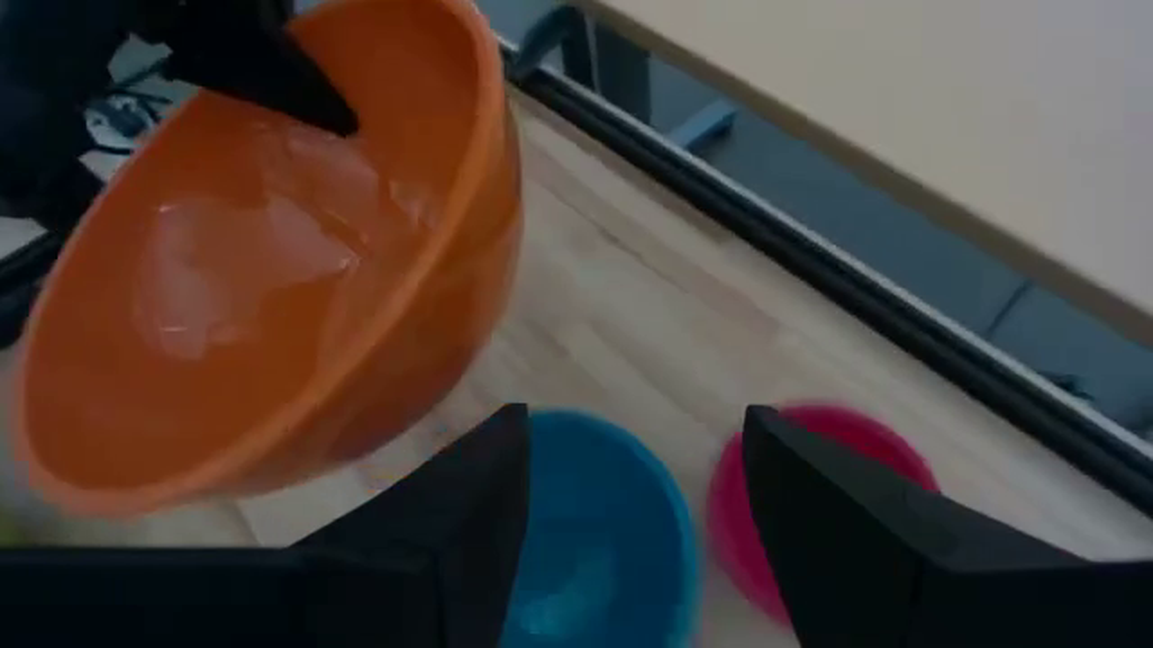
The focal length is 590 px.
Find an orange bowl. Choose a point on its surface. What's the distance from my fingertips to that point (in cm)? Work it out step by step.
Where the fingertips would meet: at (639, 427), depth ≈ 10.9 cm
Orange bowl: at (271, 306), depth ≈ 27.6 cm
Ahead = object depth - fingertip depth = 27.6 - 10.9 = 16.7 cm
Right of the fingertips ≈ -15.8 cm
Down from the fingertips ≈ -2.9 cm
Distance = √(ahead² + right² + down²) = √(16.7² + (-15.8)² + (-2.9)²) = 23.2 cm
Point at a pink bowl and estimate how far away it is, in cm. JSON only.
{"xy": [726, 540], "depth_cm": 29.3}
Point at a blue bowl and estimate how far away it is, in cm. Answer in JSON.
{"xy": [606, 585], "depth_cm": 33.0}
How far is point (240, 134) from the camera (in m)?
0.277
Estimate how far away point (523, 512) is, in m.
0.098
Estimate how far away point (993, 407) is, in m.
0.354
